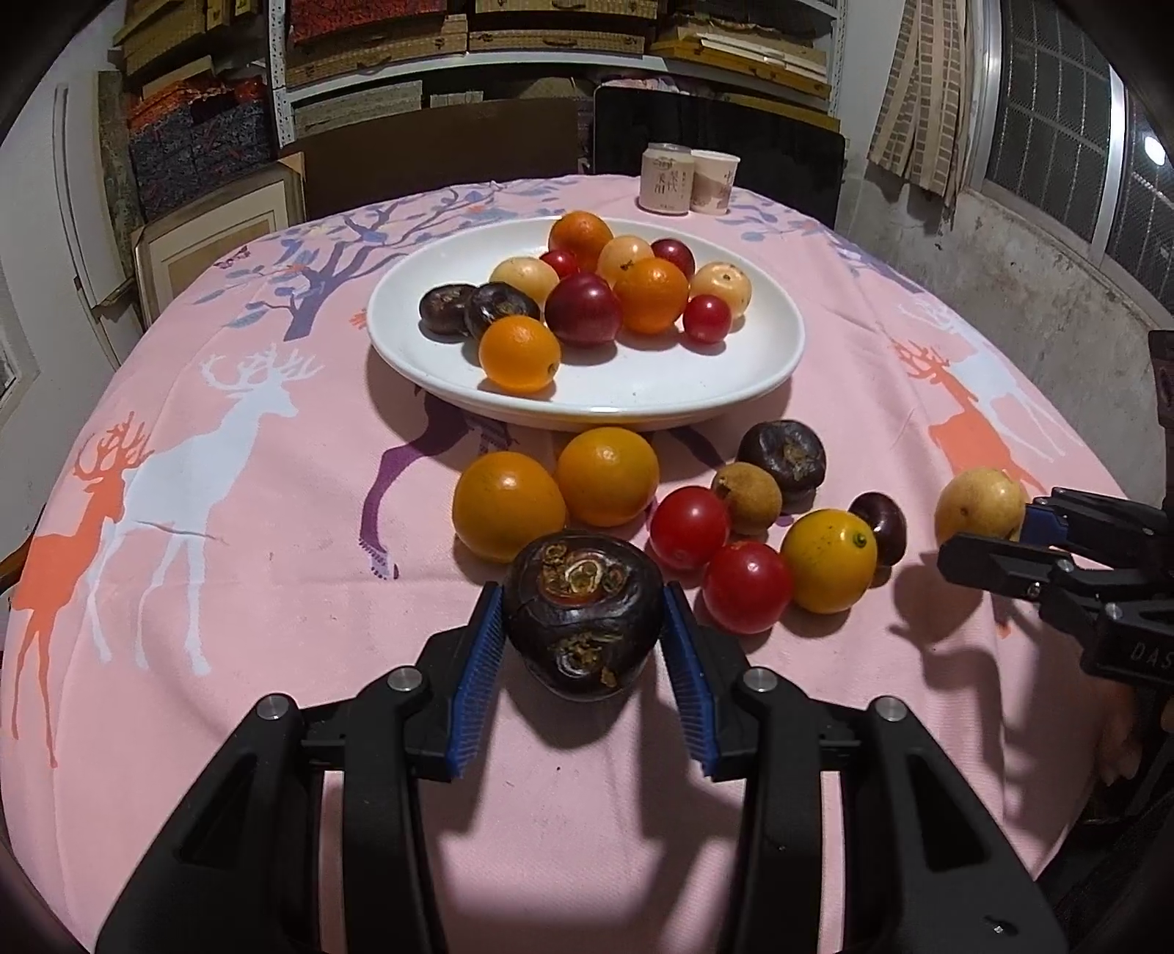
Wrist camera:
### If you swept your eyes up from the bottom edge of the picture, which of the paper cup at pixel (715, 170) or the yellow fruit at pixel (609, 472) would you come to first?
the yellow fruit

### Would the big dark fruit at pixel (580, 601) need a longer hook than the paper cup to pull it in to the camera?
no

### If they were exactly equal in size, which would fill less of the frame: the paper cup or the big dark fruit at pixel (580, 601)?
the paper cup

